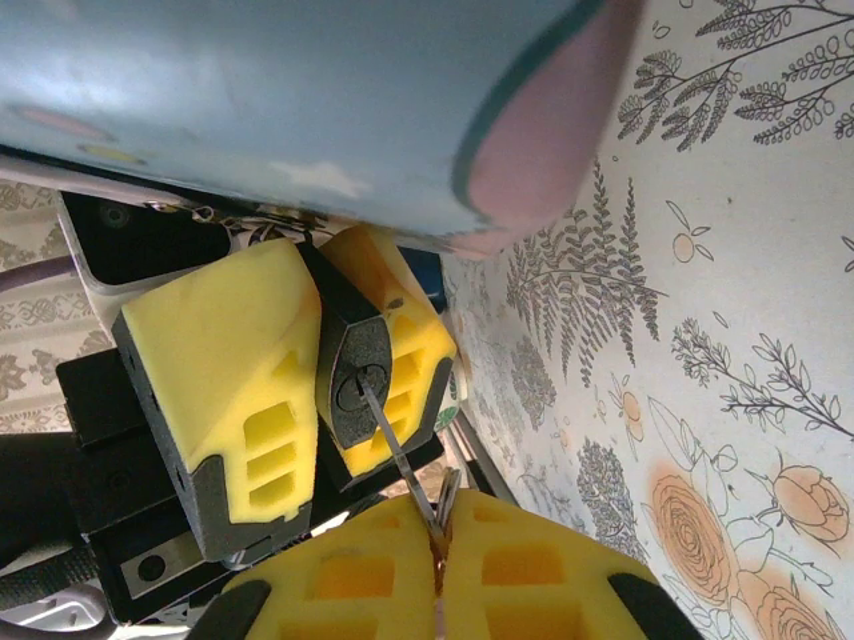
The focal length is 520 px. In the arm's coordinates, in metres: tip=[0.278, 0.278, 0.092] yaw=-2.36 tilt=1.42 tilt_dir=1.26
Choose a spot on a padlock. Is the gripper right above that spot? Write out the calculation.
Padlock: pixel (354, 387)
Going straight down, the gripper lands at: (832, 439)
Error right in the image ≈ -0.023 m
Error up in the image ≈ 0.011 m
Image right, in the arm's axes = (cos(yaw), sin(yaw)) = (cos(-2.36), sin(-2.36)) = (-0.710, -0.704)
Image up, in the arm's axes = (-sin(yaw), cos(yaw)) = (0.704, -0.710)
Move = error right × image right + error up × image up = -0.023 × (-0.710, -0.704) + 0.011 × (0.704, -0.710) = (0.024, 0.008) m
New position = tip + move = (0.278, 0.278) + (0.024, 0.008) = (0.302, 0.286) m
Length of the move = √(0.024² + 0.008²) = 0.025 m
Lined up (within 0.02 m)? 0.025 ≥ 0.02, so no
